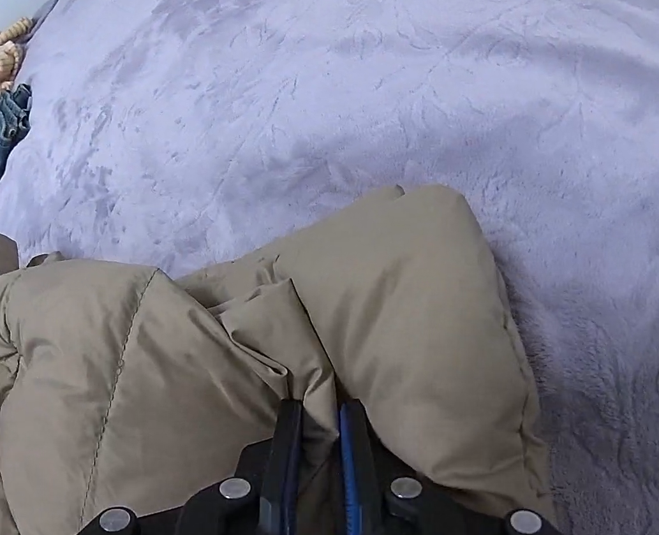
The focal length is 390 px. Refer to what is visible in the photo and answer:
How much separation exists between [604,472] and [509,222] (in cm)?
9.2

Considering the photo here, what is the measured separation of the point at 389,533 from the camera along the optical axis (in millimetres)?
63

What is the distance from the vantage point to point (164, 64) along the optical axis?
281 millimetres

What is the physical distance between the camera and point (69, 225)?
0.271m

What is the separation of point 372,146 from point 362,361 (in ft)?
0.324

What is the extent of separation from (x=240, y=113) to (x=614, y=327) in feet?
0.700

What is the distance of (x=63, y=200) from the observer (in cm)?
28.9

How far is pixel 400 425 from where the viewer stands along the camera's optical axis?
0.091m

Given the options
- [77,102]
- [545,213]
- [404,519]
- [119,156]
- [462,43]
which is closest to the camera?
[404,519]

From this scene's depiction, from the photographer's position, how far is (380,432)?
0.095m

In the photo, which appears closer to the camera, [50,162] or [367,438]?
[367,438]

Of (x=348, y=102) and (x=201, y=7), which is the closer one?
(x=348, y=102)

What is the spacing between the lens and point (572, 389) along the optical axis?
0.337ft

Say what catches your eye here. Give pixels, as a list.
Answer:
- jacket (139,352)

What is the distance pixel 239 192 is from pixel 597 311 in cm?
16.7

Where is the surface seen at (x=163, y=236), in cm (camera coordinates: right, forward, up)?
(-9.3, 20.7, 1.9)

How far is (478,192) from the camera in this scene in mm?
137

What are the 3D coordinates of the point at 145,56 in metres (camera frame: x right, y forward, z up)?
(-0.171, 0.305, 0.207)
